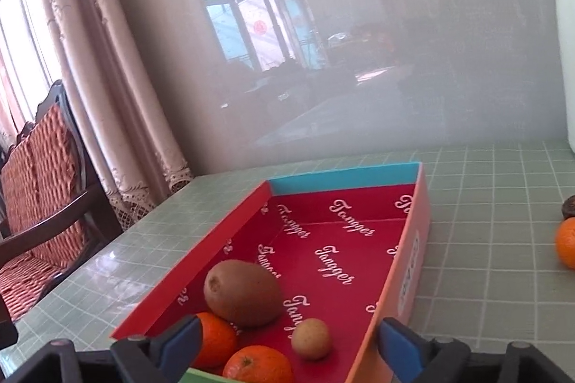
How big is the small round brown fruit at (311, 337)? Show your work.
True size: about 2.6 cm
Endpoints: (311, 318), (311, 360)
Size in pixels = 360 - 318 = 42 px
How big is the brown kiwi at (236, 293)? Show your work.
True size: about 5.4 cm
Endpoints: (204, 293), (282, 293)
Size in pixels = 282 - 204 = 78 px
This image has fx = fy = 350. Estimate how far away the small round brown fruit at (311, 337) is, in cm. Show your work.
Distance = focal length * true size / size in pixels = 350 * 2.6 / 42 = 21.7 cm
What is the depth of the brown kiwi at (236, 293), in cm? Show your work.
Distance = focal length * true size / size in pixels = 350 * 5.4 / 78 = 24.2 cm
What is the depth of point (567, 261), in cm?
18.6
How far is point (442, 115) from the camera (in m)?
0.456
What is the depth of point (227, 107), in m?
0.646
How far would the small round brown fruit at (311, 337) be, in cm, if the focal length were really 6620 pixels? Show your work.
Distance = focal length * true size / size in pixels = 6620 * 2.6 / 42 = 409.8 cm
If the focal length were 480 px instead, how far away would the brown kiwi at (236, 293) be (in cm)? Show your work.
Distance = focal length * true size / size in pixels = 480 * 5.4 / 78 = 33.2 cm
